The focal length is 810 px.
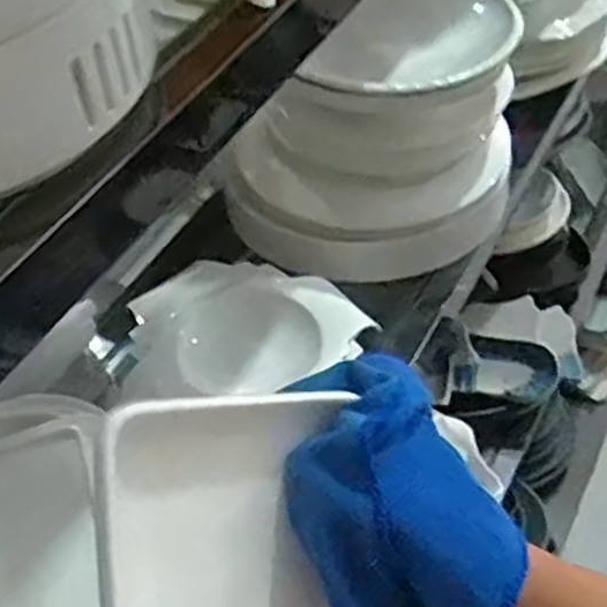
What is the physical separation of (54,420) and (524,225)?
879 mm

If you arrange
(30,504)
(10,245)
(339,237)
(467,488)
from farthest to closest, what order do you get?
(339,237), (30,504), (10,245), (467,488)

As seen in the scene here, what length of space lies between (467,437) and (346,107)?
394 millimetres

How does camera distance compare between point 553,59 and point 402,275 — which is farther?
point 553,59

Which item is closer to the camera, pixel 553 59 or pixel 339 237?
pixel 339 237

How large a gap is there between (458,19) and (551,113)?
39.5 cm

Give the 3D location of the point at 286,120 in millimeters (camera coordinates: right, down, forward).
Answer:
(-18, -186, 873)

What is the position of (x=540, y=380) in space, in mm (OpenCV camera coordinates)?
(334, 111, 1148)

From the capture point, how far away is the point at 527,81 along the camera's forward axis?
1.141 m

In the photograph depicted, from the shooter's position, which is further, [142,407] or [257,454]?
[257,454]

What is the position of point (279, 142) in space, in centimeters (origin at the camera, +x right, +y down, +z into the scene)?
(-2.6, -16.6, 88.6)

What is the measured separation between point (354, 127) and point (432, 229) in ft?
0.449

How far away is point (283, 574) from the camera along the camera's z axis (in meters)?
0.375

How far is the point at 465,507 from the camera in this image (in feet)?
1.286

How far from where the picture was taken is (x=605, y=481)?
6.858 feet

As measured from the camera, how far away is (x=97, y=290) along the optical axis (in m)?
0.801

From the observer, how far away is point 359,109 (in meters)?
0.855

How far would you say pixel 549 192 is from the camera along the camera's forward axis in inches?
51.40

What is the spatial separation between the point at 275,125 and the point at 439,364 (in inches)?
17.17

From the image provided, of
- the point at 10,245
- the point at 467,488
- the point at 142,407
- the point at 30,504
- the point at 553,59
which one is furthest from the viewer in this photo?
the point at 553,59

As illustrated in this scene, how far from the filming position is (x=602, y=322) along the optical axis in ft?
6.043

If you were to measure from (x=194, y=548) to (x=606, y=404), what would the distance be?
5.570 feet

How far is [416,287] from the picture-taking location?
930 mm
